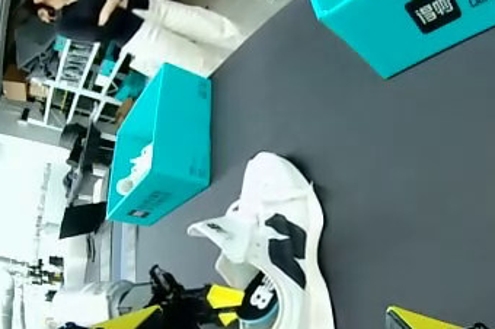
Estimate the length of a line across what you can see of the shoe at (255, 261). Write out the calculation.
Actual size ≈ 13.6 cm
Opposite edges: (221, 275), (318, 237)
Size in pixels = √((318 - 221)² + (275 - 237)²) = 104 px
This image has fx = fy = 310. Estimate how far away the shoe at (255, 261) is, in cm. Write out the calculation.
Depth = focal length · actual size / size in pixels = 310 · 13.6 / 104 = 40.5 cm
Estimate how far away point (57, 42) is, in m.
2.443
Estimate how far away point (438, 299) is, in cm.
27.7
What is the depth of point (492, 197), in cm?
25.2
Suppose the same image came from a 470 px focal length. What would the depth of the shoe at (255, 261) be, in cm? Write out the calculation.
Depth = focal length · actual size / size in pixels = 470 · 13.6 / 104 = 61.5 cm
